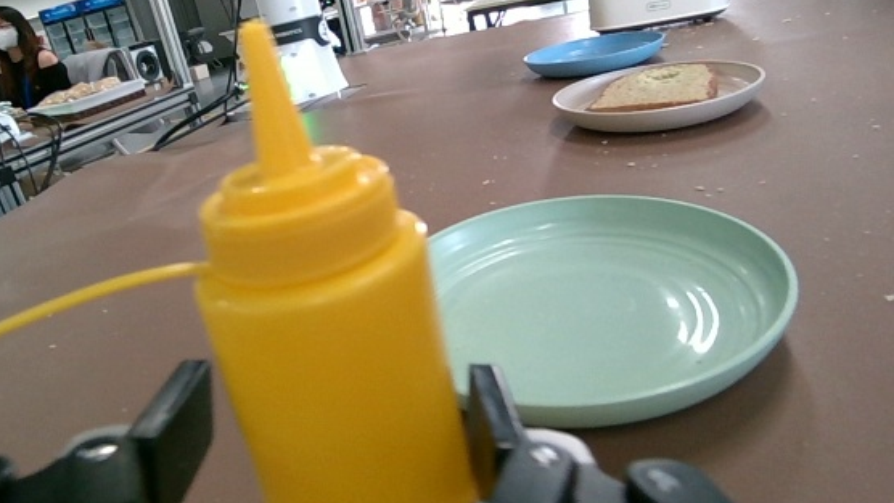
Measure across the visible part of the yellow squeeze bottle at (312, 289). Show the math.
Physical size ≈ 4.2 cm
Edge pixels: (203, 311), (429, 267)
Apparent size = √((429 - 203)² + (311 - 267)²) = 230 px
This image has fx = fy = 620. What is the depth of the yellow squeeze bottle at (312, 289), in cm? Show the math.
Distance from the camera = focal length · physical size / apparent size = 620 · 4.2 / 230 = 11.3 cm
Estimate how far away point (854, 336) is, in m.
0.261
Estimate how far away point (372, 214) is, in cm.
10.8
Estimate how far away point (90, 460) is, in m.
0.109
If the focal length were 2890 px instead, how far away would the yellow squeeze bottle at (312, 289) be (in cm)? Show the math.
Distance from the camera = focal length · physical size / apparent size = 2890 · 4.2 / 230 = 52.8 cm
